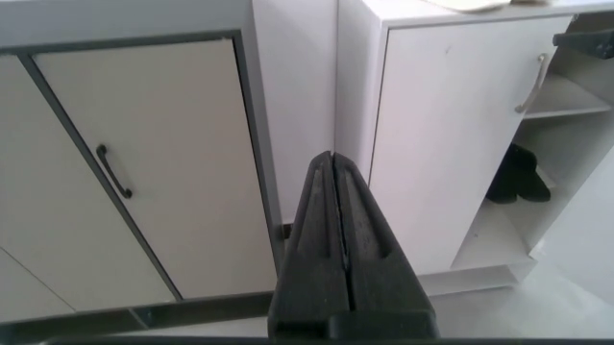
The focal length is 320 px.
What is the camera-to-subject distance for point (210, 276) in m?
0.752

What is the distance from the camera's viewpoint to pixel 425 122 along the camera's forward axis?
0.530m

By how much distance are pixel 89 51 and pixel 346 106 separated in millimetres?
457

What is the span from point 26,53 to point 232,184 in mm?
333

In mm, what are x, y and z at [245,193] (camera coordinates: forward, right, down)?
(593, -116, 41)

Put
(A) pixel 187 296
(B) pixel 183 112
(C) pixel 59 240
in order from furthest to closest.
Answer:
(A) pixel 187 296
(C) pixel 59 240
(B) pixel 183 112

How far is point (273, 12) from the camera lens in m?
0.666

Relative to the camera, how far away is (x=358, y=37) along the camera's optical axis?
0.532 metres

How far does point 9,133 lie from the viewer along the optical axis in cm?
46.2

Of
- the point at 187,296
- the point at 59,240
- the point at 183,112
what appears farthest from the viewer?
the point at 187,296

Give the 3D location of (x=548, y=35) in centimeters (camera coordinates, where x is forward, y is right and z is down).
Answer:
(45.2, 35.3, -20.1)

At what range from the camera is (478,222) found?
957 mm

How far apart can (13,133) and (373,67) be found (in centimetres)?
54.7

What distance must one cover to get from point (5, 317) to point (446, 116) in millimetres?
1117

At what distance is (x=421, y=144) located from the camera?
0.561m

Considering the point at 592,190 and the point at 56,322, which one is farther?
the point at 56,322

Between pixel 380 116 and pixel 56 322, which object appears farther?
pixel 56 322

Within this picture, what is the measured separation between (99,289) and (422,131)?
2.645ft

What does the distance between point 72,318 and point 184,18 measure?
886 mm

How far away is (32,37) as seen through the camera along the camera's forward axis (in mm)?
415

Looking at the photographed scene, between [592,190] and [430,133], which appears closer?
[430,133]

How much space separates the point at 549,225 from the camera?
79.6 centimetres

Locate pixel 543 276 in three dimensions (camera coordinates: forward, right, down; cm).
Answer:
(99.2, 76.7, 33.7)
